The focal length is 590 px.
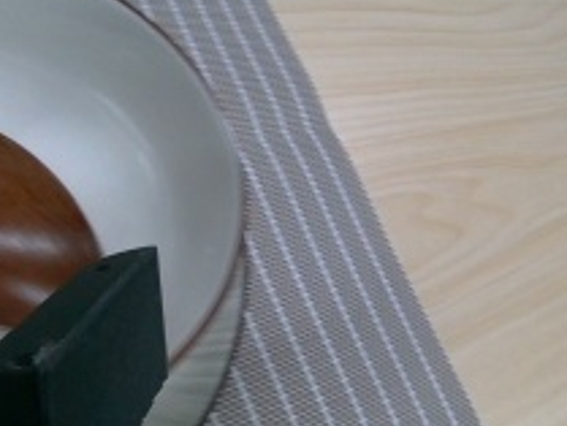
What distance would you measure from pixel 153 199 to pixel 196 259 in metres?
0.027

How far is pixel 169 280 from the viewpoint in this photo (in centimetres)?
15.1

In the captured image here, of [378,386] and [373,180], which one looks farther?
[373,180]

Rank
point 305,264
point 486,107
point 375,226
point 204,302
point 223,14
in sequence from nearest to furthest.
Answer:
1. point 204,302
2. point 305,264
3. point 375,226
4. point 223,14
5. point 486,107

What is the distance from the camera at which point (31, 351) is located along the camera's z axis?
2.67 inches

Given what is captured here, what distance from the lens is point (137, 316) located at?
0.087m

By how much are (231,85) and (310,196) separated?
6.0 centimetres

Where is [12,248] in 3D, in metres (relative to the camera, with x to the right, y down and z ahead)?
(-0.064, 0.009, 0.145)

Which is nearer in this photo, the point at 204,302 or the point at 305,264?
the point at 204,302

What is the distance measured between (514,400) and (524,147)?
15.2 cm

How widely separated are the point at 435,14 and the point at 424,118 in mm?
85

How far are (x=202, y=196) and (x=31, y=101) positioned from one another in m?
0.053

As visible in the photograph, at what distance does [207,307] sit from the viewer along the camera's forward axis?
12.9 centimetres

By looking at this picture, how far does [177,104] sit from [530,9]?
13.37 inches

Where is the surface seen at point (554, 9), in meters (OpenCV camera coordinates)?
(0.200, -0.150, 0.423)

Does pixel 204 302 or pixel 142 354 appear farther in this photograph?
pixel 204 302

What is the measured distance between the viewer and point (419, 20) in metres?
0.342

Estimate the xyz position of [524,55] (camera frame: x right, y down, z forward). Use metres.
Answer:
(0.157, -0.103, 0.376)

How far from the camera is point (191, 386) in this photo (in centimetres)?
16.1

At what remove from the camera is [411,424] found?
8.61 inches

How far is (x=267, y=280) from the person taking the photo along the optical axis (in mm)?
223

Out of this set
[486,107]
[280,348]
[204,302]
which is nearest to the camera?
[204,302]

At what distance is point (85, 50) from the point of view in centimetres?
16.0
